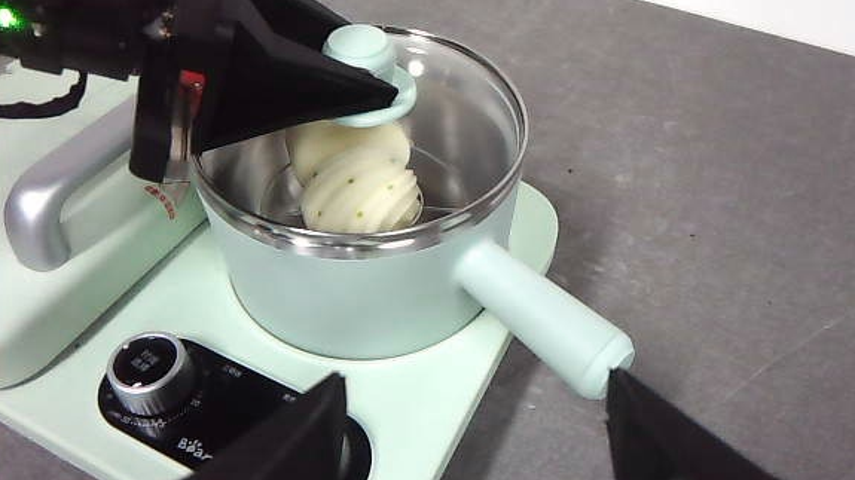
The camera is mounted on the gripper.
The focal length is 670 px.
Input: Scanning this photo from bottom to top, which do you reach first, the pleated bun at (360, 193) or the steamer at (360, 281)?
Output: the steamer
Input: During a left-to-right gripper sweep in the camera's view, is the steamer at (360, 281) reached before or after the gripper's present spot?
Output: before
